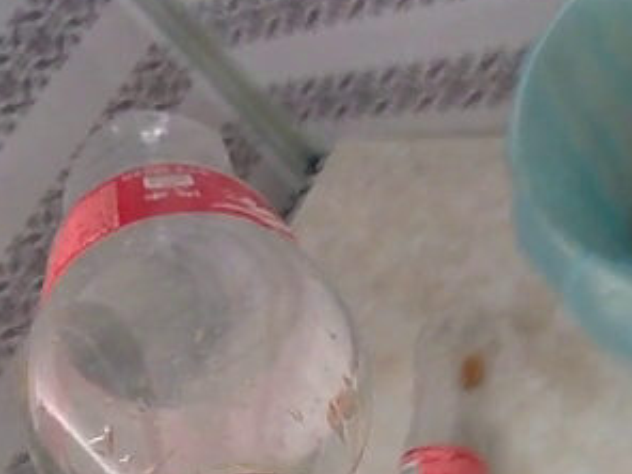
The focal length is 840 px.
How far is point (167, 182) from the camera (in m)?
0.147
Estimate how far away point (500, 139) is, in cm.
83.8
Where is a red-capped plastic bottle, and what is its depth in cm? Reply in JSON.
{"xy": [197, 370], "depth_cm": 11.4}
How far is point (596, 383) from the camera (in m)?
0.616
